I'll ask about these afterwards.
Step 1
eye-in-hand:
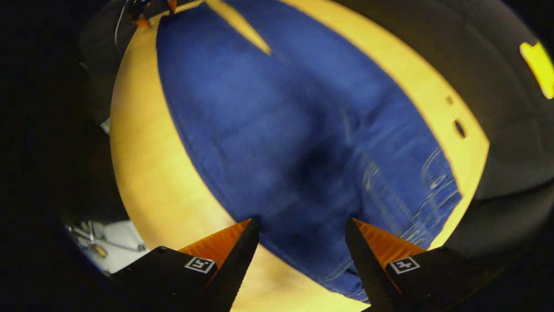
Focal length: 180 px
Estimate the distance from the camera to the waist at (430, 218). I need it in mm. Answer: Estimated at 157 mm.
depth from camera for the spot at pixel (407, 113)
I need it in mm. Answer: Roughly 208 mm from the viewpoint.
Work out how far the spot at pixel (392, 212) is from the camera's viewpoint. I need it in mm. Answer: Maybe 164 mm.
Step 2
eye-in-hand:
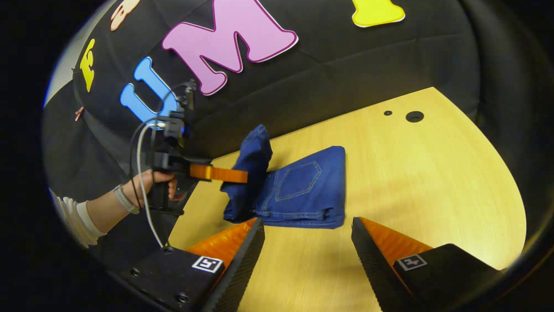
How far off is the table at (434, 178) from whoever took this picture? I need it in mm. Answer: About 230 mm from the camera.
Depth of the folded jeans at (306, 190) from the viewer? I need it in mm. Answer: 381 mm, roughly.
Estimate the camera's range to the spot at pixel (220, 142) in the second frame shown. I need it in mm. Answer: Roughly 796 mm from the viewpoint.
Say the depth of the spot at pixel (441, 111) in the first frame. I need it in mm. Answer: Around 219 mm.
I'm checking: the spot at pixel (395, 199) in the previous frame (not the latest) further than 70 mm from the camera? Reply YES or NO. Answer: YES
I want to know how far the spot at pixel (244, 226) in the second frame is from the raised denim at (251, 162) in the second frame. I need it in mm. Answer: They're about 330 mm apart.
